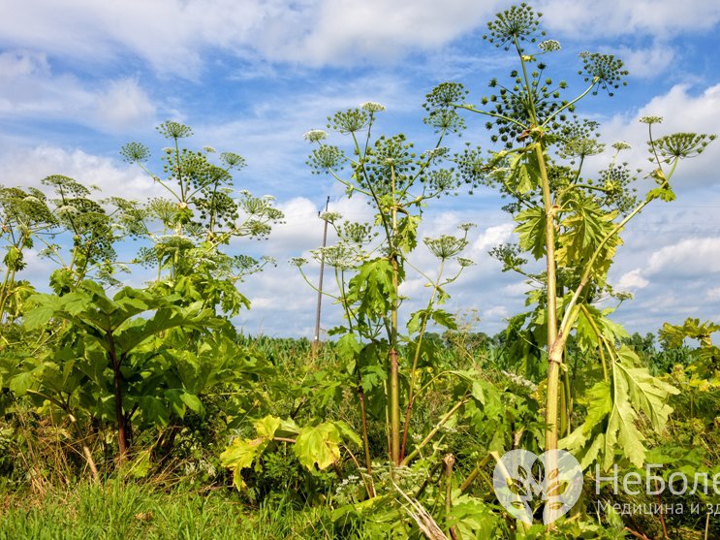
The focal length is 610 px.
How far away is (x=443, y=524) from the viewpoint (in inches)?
132

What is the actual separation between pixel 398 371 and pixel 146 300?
185 cm

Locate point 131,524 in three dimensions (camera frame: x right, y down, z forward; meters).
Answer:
(-1.39, 1.54, 3.71)

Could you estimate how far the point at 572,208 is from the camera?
368cm

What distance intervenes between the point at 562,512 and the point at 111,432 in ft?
11.1

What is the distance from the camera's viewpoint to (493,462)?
449cm

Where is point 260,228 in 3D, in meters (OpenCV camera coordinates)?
(-1.09, -0.46, 6.71)

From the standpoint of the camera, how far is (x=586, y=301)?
13.7 feet

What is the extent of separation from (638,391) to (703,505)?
151 cm

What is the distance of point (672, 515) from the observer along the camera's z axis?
4.06 m

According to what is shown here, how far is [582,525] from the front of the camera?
3.20 meters

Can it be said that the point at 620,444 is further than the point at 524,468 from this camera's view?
No

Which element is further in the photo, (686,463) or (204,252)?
(204,252)

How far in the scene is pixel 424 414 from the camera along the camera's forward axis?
658 centimetres

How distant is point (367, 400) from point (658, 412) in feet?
6.82

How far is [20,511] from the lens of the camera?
3.69 m

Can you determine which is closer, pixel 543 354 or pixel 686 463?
pixel 686 463

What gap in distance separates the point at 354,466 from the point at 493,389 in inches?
63.1

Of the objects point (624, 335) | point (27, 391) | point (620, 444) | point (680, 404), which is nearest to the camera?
point (620, 444)

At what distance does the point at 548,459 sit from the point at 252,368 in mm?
2224

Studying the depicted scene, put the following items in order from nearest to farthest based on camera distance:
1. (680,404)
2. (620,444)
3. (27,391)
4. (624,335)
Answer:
(620,444) < (624,335) < (27,391) < (680,404)

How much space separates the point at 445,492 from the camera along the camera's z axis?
3.47 meters

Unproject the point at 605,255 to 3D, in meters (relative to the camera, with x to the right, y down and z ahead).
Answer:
(1.46, -0.09, 3.66)
